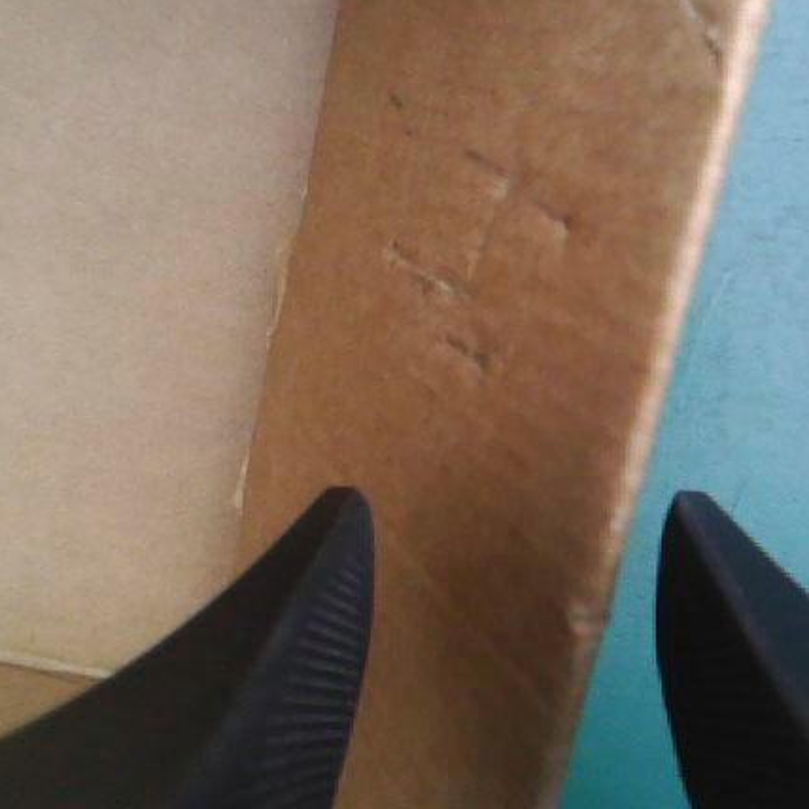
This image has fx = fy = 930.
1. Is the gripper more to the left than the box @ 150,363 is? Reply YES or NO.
NO.
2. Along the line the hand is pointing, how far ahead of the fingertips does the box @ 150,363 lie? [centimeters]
8 centimeters.
